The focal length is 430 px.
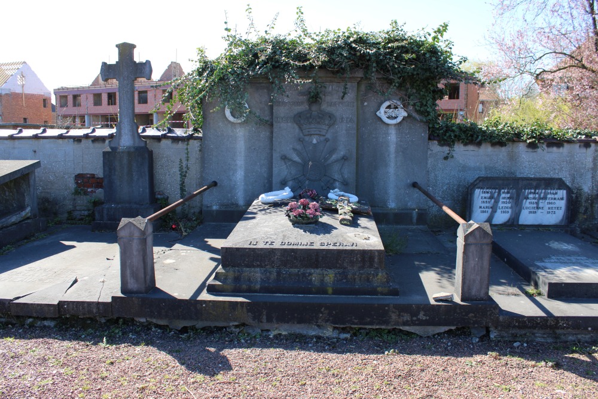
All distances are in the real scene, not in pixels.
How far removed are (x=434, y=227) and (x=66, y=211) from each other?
608cm

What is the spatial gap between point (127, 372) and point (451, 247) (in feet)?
13.4

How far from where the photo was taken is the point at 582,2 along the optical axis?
30.2 ft

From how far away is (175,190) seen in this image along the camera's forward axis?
702cm

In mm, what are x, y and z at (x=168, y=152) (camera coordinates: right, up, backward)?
(-2117, 765, -7000)

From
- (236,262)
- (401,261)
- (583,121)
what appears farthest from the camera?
(583,121)

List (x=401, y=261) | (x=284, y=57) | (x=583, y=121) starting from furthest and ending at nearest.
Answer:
(x=583, y=121) → (x=284, y=57) → (x=401, y=261)

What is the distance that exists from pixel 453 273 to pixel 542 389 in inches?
65.0

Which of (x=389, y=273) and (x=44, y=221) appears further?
(x=44, y=221)

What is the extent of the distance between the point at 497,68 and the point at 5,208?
10446 millimetres

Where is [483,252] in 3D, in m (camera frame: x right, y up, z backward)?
(1.48, -0.42, -3.46)

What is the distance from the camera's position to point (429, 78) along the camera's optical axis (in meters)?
6.37

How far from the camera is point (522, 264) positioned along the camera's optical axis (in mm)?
4480

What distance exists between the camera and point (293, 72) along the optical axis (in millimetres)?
6070

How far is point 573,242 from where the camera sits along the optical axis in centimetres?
535

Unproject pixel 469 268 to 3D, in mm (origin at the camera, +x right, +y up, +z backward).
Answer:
(1390, -562, -3529)

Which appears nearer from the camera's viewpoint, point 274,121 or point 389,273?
point 389,273

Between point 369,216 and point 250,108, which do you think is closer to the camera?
point 369,216

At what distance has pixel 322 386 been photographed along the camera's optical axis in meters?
2.92

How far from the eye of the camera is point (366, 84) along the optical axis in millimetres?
6484

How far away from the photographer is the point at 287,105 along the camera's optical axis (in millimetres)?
6422

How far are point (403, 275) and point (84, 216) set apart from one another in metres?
5.51

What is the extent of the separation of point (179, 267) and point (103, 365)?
1465 mm
